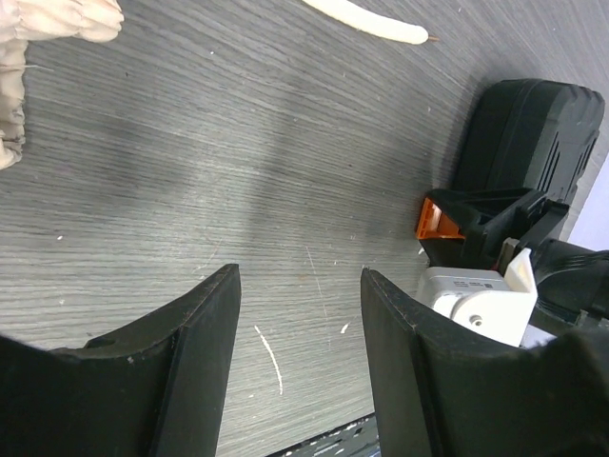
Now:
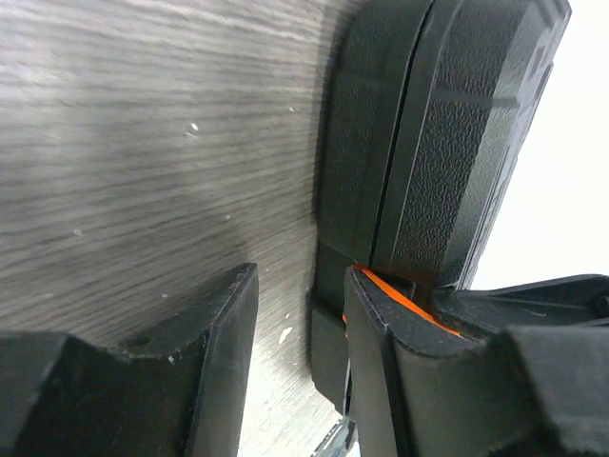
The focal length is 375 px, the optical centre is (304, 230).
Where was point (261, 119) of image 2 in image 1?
[444, 118]
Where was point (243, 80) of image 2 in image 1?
[444, 100]
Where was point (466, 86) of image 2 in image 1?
[535, 113]
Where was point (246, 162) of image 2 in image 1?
[435, 134]
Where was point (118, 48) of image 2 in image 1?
[421, 76]
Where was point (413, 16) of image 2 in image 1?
[514, 89]
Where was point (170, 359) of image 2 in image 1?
on the gripper
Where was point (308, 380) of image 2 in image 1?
hidden
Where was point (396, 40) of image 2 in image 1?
[506, 96]
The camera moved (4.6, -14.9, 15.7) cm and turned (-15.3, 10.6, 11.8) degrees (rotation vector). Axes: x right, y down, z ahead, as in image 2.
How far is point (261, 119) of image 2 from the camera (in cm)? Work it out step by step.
In image 1: (444, 118)
Lens distortion: small
With the camera's turn undone = (444, 118) rotated by (15.3, -10.6, -11.8) degrees = (344, -17)
Shift in y = -17 - 119 = -136 px
Pixels from centre = -17 - 230 = -247 px
Depth = (focal length * move down - pixels from centre * move ahead) / shift = (375 * (-14.9) - (-247) * 15.7) / (-136) = (-5587.5 - (-3877.9)) / (-136) = -1709.6 / (-136) = 12.6 cm
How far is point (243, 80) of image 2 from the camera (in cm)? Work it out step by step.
In image 1: (444, 100)
Lens distortion: small
With the camera's turn undone = (444, 100) rotated by (15.3, -10.6, -11.8) degrees = (341, -40)
Shift in y = -40 - 80 = -120 px
Pixels from centre = -40 - 230 = -270 px
Depth = (focal length * move down - pixels from centre * move ahead) / shift = (375 * (-14.9) - (-270) * 15.7) / (-120) = (-5587.5 - (-4239)) / (-120) = -1348.5 / (-120) = 11.2 cm
